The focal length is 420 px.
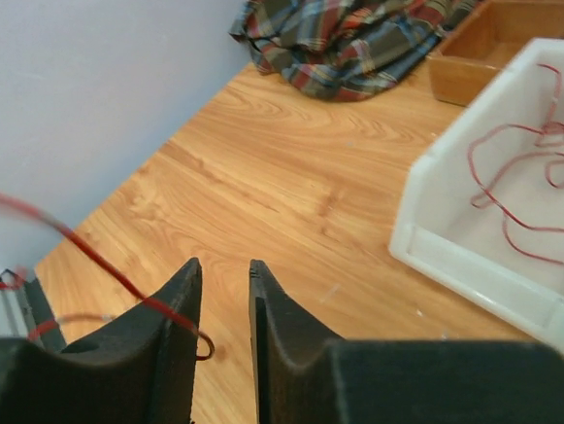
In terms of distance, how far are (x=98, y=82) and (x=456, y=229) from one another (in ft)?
1.641

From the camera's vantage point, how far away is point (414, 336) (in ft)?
0.972

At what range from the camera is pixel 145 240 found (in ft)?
1.605

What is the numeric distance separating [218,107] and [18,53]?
0.270 m

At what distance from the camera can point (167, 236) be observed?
1.565 feet

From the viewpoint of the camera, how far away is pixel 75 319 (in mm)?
452

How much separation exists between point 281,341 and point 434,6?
50.0 centimetres

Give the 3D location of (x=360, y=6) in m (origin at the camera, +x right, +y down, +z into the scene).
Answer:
(0.098, -0.259, 0.539)

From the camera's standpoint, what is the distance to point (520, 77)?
307 mm

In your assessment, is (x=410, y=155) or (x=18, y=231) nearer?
(x=410, y=155)

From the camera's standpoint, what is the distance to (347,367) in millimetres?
33

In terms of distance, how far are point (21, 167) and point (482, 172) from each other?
55.3 centimetres

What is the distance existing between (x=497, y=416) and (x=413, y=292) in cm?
30.1

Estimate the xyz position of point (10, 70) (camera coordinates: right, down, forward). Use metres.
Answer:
(-0.343, -0.179, 0.496)

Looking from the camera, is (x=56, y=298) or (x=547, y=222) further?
(x=56, y=298)

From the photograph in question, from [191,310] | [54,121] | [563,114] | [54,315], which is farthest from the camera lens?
[54,121]

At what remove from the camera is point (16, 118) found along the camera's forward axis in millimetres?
518

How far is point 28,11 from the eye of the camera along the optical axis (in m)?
0.488

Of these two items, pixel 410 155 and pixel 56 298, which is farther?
pixel 56 298

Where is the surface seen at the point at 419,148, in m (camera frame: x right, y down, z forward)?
(0.128, -0.060, 0.406)

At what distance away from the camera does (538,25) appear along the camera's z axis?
40.2 cm

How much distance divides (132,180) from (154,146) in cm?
9.0

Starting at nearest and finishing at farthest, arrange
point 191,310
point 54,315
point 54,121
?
point 191,310
point 54,315
point 54,121
